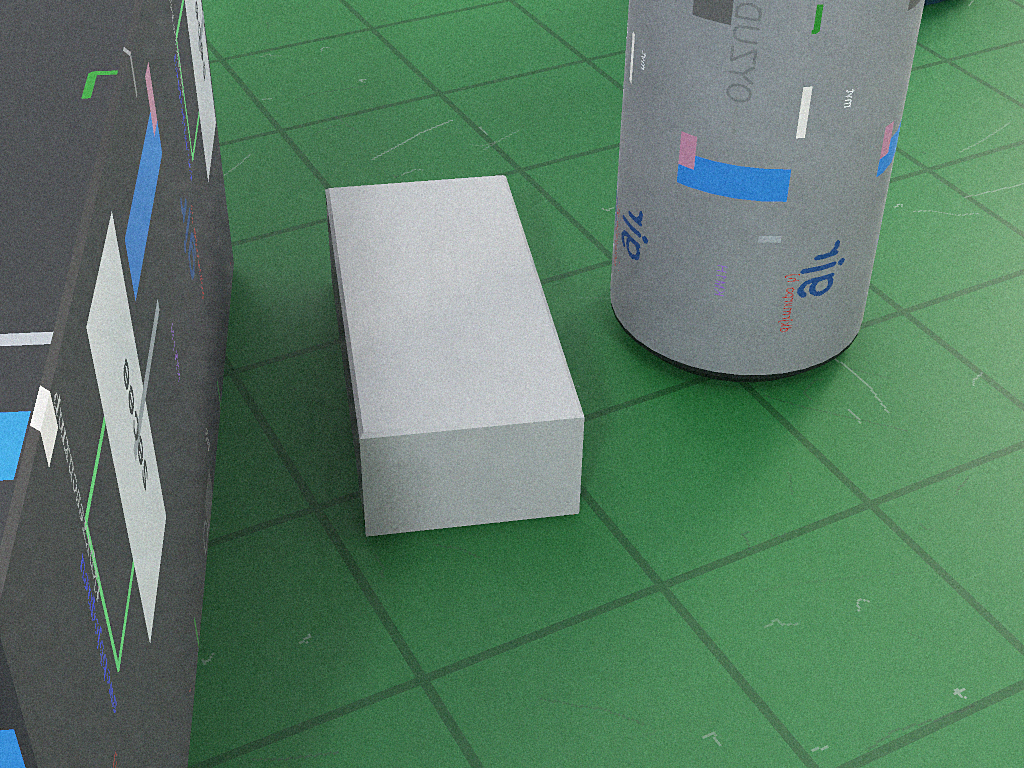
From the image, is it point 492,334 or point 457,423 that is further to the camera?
point 492,334

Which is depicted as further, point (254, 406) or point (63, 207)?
point (254, 406)

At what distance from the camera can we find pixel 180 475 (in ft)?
0.76

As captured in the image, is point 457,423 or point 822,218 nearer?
point 457,423

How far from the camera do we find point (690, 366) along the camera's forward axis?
0.975 feet

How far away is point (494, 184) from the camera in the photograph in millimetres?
314

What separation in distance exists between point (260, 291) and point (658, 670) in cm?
13.2

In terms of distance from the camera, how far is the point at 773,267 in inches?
10.99

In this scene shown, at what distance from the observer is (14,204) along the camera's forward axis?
170 millimetres

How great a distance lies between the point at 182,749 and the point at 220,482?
0.07 metres

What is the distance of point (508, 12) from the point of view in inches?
17.29

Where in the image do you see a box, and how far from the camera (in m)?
[450, 358], 0.266 m

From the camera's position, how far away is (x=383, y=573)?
25.8 cm

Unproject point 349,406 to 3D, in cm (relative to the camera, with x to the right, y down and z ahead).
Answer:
(-3.1, 0.4, 28.7)

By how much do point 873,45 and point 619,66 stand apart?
0.16 metres

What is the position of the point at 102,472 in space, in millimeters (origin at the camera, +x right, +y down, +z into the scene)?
(-46, 10, 169)

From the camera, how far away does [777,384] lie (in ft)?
0.99

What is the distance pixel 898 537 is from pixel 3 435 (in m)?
0.17
